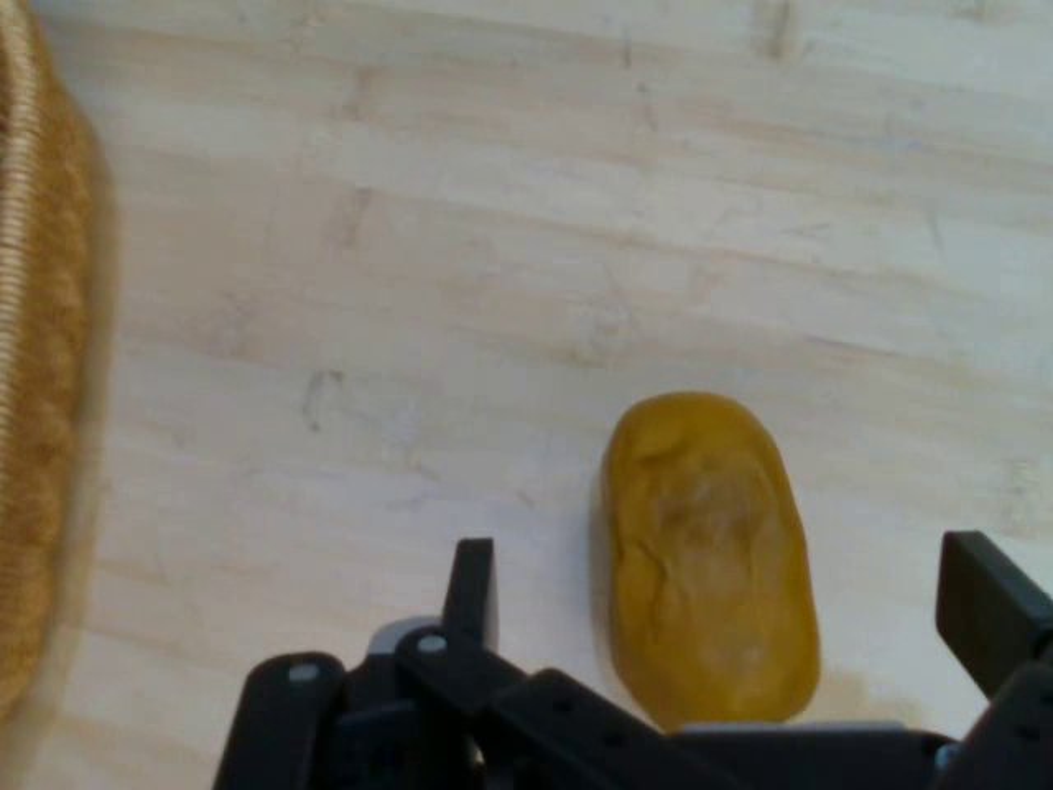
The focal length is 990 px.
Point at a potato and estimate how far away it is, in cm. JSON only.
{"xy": [708, 562], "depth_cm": 24.1}
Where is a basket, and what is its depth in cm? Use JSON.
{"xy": [37, 379], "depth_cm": 31.0}
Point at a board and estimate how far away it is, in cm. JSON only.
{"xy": [496, 247], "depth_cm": 34.4}
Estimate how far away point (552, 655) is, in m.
0.303
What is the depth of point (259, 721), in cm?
11.2
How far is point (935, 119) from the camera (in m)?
0.328
